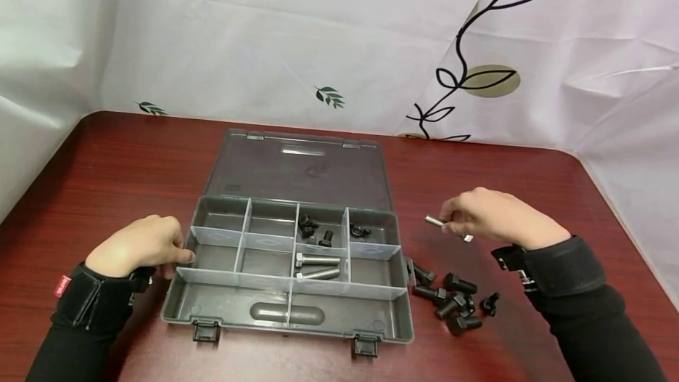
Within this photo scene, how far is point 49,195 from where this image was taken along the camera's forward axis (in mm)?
476

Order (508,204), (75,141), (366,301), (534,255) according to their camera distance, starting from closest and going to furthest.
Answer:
(534,255), (508,204), (366,301), (75,141)

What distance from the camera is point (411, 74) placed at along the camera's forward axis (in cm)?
56.2

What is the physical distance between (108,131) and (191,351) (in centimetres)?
47.4

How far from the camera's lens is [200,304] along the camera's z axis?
427mm

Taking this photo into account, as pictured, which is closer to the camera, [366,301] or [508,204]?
[508,204]

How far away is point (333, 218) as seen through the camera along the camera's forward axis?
1.798 feet

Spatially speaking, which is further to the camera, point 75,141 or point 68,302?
point 75,141

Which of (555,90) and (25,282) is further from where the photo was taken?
(555,90)

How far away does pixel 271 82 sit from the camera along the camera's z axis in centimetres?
56.6

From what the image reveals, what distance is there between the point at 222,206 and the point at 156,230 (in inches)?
5.77

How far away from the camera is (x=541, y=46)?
51.1 centimetres

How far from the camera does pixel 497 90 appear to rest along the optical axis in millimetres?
588

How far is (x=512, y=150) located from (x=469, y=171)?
0.382 ft

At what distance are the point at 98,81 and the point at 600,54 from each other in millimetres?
804

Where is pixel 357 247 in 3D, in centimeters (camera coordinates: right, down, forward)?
(2.4, 9.2, 50.5)

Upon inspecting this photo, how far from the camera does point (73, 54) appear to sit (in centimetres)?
41.0

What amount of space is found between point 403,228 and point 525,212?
218 millimetres

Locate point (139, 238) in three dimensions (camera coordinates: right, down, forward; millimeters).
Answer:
(-214, 57, 335)

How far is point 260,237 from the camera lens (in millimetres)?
475

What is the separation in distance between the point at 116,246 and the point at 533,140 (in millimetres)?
714

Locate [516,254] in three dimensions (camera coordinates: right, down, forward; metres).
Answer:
(0.187, 0.074, 0.391)

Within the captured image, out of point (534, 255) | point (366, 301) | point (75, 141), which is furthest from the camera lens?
point (75, 141)
